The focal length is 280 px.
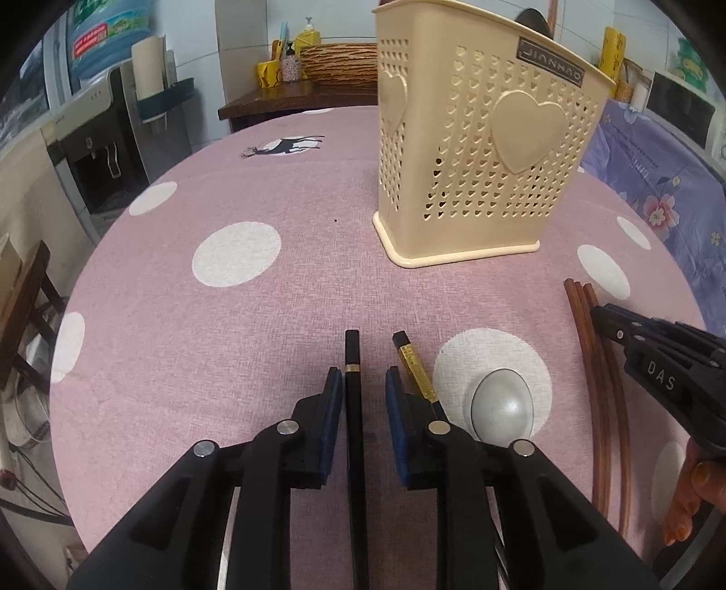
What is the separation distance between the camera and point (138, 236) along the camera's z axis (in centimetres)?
20.2

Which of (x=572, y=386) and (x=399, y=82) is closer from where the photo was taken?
(x=399, y=82)

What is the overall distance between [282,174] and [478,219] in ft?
0.656

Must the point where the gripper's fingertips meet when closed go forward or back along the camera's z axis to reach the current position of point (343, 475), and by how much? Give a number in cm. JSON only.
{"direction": "back", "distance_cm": 2.7}

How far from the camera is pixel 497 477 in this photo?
6.2 centimetres

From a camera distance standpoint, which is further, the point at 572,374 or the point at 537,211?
the point at 537,211

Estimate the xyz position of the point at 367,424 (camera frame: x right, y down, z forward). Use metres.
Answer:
(0.002, 0.054, 0.118)

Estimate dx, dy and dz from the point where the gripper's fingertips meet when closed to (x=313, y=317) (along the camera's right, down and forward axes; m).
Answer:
(-0.027, -0.027, 0.021)

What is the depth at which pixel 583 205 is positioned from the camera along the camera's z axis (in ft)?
0.854

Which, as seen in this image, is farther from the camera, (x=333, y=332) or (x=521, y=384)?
(x=333, y=332)

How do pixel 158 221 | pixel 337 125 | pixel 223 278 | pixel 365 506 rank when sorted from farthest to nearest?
pixel 337 125 > pixel 158 221 > pixel 223 278 > pixel 365 506

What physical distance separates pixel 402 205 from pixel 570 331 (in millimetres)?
138

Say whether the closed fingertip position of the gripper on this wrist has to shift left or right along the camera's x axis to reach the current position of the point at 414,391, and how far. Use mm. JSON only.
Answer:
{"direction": "right", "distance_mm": 24}

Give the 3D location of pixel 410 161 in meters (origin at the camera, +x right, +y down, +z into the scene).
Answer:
(0.022, -0.069, 0.121)

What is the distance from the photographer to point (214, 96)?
0.558 m

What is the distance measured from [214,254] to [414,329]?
15.1 cm

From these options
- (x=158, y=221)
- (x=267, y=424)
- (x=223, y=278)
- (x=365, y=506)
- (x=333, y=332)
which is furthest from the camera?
(x=158, y=221)

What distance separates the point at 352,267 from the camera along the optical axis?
0.175 meters

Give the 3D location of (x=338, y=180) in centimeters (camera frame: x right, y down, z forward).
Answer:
(-2.4, -11.7, 24.4)

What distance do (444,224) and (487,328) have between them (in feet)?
0.216

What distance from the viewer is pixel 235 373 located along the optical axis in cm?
13.0

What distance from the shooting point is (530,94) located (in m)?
0.087

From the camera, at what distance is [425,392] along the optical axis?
12.2cm

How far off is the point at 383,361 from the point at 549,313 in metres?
0.118

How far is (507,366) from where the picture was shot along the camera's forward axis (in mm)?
135

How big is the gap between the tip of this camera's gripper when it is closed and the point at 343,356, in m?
0.016

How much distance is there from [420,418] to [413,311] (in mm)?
79
